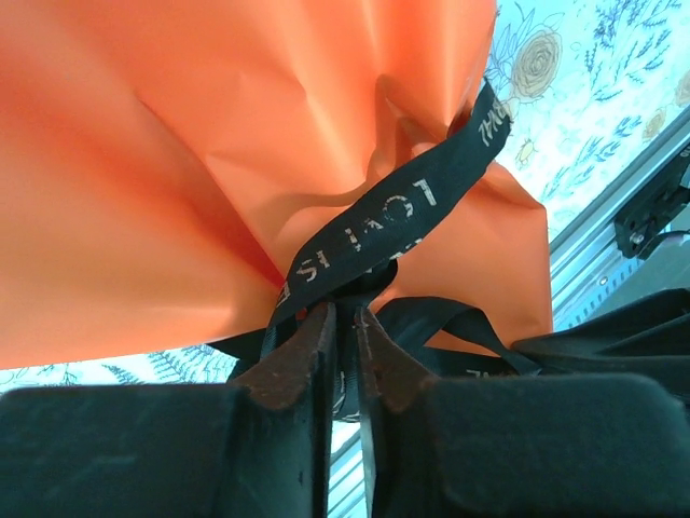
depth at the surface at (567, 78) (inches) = 10.3
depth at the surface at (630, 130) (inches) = 12.6
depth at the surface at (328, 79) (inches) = 5.1
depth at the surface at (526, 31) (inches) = 9.0
